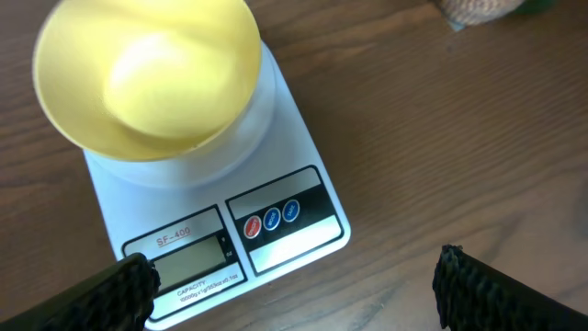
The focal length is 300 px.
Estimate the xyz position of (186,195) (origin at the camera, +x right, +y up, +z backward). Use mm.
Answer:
(-75, -20, -204)

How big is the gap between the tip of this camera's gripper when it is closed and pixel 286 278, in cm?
12.9

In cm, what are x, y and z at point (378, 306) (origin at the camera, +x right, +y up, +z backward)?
(5.9, -10.1, -21.3)

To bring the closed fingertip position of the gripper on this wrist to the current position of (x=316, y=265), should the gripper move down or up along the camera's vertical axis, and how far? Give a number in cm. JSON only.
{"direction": "down", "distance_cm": 3.9}

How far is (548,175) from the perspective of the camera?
24.1 centimetres

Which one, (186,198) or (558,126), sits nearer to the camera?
(186,198)

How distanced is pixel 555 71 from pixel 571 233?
142 mm

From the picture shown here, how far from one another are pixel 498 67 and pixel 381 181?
0.498 feet

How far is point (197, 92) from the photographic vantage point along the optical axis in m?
0.200

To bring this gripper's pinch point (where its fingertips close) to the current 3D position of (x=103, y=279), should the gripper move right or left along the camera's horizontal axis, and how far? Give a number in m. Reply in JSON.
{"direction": "left", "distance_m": 0.046}

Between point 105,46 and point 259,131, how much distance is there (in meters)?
0.107

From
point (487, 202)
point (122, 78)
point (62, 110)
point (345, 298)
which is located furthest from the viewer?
point (487, 202)

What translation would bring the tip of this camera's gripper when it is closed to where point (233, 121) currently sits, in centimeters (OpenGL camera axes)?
(-3.1, 5.6, -5.8)

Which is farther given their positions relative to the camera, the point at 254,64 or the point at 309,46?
the point at 309,46

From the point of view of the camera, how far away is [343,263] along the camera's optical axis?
0.719ft

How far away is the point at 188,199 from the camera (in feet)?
0.666

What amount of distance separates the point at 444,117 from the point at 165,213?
0.229m

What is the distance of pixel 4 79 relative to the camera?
0.784ft

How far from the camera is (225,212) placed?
203 millimetres

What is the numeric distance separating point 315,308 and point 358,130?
139mm

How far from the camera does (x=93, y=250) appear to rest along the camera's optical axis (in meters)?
0.213

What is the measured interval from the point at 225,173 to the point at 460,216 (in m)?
0.181

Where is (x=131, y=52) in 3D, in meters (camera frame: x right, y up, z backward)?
(-0.106, 0.073, -0.190)

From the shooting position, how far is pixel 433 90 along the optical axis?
0.253 metres

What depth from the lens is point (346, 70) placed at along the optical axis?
254 millimetres

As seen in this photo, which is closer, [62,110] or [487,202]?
[62,110]

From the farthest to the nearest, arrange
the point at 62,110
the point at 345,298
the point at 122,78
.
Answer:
the point at 345,298, the point at 122,78, the point at 62,110
